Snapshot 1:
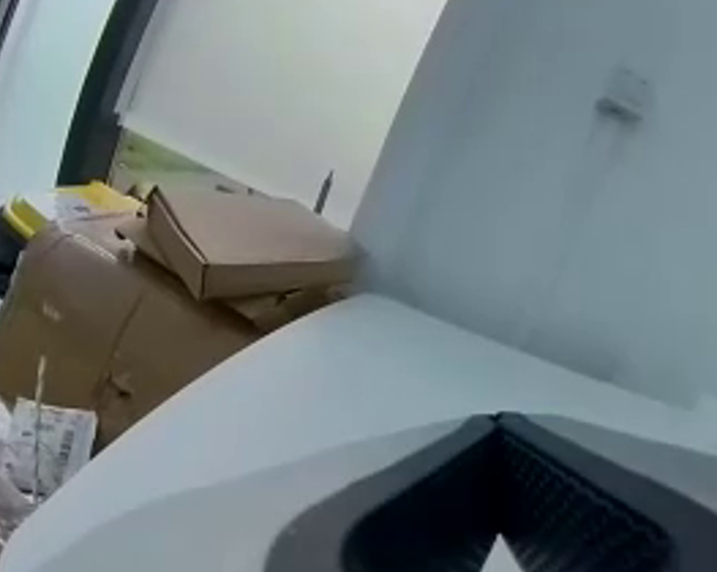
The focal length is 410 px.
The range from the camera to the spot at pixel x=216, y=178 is one hundred eighteen centimetres.
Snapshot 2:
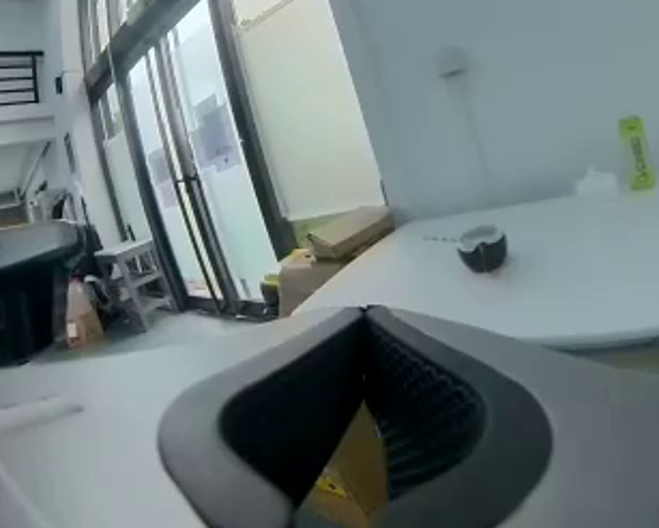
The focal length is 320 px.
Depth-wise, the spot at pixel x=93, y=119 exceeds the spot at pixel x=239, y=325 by forty-nine centimetres.
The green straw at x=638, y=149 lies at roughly fifty-four centimetres from the camera.
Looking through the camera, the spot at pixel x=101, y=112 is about three hundred fourteen centimetres away.
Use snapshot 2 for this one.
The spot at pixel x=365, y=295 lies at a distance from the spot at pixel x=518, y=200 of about sixty-six centimetres.
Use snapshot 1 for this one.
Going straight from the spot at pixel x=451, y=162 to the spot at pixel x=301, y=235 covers twenty-eight centimetres.
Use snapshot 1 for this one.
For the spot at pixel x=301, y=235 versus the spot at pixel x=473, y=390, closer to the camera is the spot at pixel x=473, y=390.
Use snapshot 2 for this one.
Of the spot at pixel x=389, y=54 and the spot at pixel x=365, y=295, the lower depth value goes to the spot at pixel x=365, y=295.
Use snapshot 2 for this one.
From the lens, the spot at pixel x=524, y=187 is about ninety-four centimetres away.
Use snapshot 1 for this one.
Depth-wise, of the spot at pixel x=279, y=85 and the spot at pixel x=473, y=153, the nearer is the spot at pixel x=473, y=153.
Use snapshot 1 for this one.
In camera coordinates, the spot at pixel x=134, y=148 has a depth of one hundred twenty-five centimetres.
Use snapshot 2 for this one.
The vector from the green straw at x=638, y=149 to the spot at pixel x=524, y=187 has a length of forty-one centimetres.
